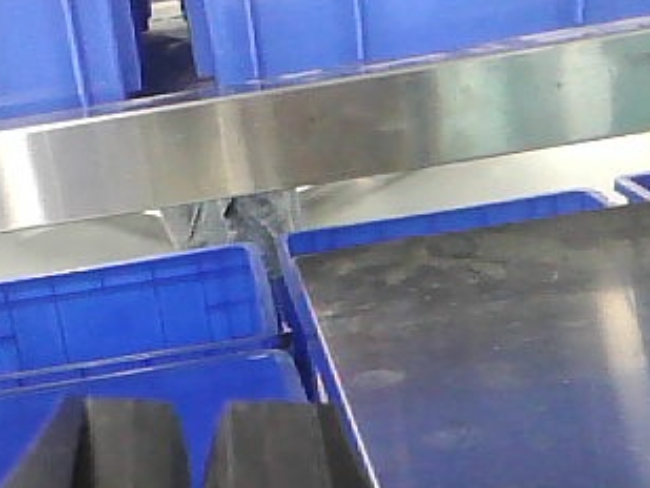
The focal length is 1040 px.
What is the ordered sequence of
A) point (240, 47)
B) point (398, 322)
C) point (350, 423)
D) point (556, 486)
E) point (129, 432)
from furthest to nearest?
point (240, 47), point (398, 322), point (350, 423), point (556, 486), point (129, 432)

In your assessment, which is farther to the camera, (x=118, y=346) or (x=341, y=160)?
(x=118, y=346)

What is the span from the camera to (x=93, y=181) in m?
0.590

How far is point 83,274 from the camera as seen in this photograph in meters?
1.324

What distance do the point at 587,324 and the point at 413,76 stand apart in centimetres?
17.5

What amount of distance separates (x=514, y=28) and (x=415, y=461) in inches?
13.46

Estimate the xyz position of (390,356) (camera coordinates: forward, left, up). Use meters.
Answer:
(0.497, -0.030, -0.053)

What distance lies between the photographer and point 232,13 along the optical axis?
631 mm

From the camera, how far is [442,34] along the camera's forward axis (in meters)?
0.659

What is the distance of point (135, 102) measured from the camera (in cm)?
61.3

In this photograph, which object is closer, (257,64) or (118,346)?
(257,64)

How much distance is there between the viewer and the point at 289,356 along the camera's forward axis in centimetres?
108.9

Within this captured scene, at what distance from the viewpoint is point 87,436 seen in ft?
0.356

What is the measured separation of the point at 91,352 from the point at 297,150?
82.4 cm

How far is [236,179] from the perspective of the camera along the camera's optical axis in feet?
1.983

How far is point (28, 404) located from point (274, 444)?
0.988m

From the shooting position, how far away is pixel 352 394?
1.533ft

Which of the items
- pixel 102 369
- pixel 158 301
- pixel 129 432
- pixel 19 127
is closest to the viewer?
pixel 129 432

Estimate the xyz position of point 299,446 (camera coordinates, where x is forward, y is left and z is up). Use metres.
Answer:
(0.109, 0.003, -0.021)

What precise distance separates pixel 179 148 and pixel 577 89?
0.226 meters

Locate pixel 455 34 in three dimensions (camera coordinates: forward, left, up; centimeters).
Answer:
(66.0, -7.9, 12.9)

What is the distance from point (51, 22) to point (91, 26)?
0.078 ft

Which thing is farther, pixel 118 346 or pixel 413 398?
pixel 118 346
